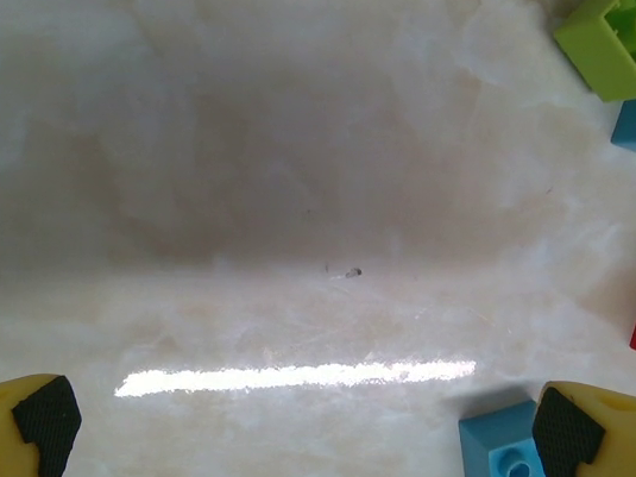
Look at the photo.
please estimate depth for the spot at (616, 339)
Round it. 0.19 metres.
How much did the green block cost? I can't tell from the photo.
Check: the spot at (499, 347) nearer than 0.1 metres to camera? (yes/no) No.
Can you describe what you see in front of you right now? I'm looking at a pale, marbled surface with a bright streak of reflected light across it. A few colorful plastic building blocks sit near the edges of my view, including a green one at the upper right and a blue one at the lower right. My yellow gripper fingers with dark pads are visible at the bottom corners.
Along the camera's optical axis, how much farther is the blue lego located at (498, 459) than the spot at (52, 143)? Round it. 0.03 metres.
